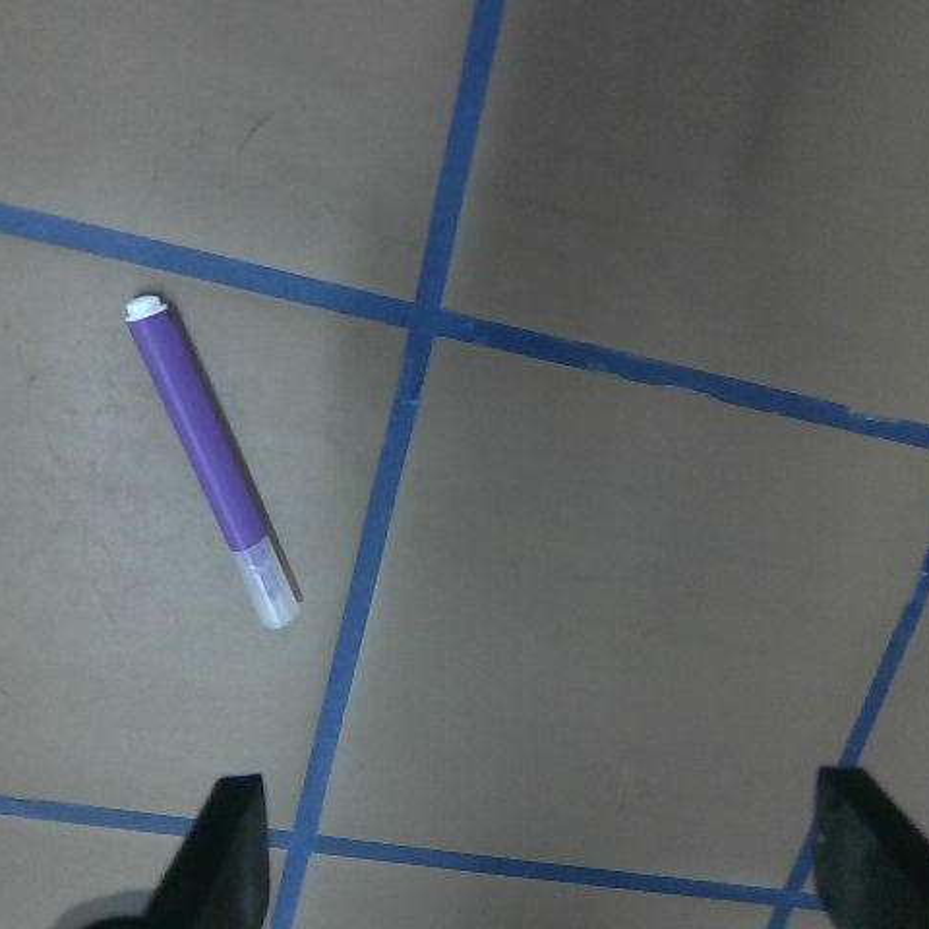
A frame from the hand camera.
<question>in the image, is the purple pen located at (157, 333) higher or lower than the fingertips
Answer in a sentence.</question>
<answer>In the image, the purple pen located at (157, 333) appears higher than the fingertips.</answer>
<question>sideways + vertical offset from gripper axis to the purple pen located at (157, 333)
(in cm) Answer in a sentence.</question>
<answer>It's 12.1 cm left and 8.6 cm up in the gripper's frame.</answer>
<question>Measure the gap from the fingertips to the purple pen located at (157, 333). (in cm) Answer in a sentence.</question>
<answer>From the fingertips, the distance to the purple pen comes to 22.1 cm.</answer>
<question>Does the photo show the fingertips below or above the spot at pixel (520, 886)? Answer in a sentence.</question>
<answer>The fingertips appear above the spot at pixel (520, 886) in the photo.</answer>
